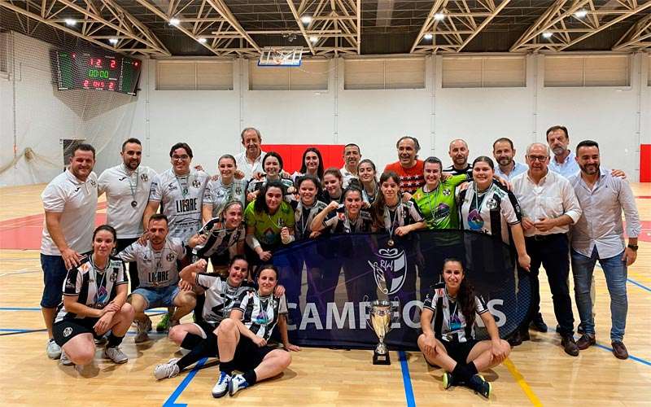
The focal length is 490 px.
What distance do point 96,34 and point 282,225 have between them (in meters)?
21.4

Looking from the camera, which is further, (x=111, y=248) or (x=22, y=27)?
(x=22, y=27)

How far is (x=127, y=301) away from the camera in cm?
465

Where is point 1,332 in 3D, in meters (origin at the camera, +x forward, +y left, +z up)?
(5.09, 3.34, -1.33)

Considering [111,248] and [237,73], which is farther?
[237,73]

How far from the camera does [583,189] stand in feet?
15.1

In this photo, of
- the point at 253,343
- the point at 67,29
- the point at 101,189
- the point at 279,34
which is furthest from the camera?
the point at 279,34

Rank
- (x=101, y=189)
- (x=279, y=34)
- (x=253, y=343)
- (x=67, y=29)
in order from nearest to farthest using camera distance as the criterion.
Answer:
(x=253, y=343), (x=101, y=189), (x=67, y=29), (x=279, y=34)

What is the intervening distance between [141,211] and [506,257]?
3.64 metres

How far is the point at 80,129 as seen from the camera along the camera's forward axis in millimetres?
22188

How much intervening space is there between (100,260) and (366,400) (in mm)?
2572

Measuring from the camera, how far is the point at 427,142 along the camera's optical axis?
23609 mm

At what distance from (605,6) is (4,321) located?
69.2 feet

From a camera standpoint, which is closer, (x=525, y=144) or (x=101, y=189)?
(x=101, y=189)

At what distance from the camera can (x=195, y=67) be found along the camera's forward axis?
24344mm

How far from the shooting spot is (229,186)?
5391 mm

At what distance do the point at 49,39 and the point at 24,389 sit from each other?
821 inches

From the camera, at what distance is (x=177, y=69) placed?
24.5 meters

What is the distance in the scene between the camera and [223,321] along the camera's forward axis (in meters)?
4.04

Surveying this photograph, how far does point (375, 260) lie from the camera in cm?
468

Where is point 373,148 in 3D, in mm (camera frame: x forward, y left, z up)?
(23859, -2299, 2653)

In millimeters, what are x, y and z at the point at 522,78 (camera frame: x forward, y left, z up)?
(23188, -9225, 5863)

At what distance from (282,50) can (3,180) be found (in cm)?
1221
